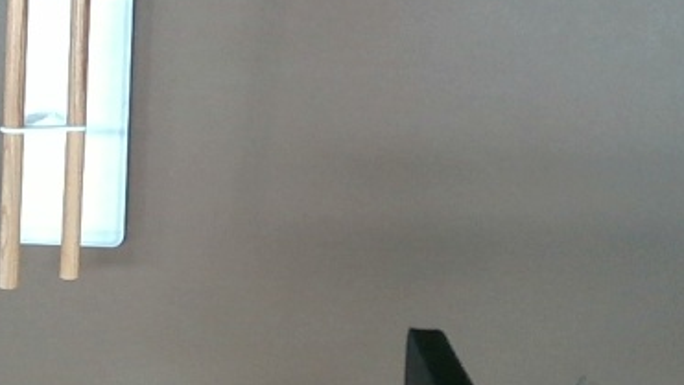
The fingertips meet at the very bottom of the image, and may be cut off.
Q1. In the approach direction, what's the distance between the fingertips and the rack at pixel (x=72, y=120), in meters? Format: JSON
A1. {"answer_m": 0.386}

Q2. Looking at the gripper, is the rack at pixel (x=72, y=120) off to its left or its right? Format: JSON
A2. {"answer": "left"}

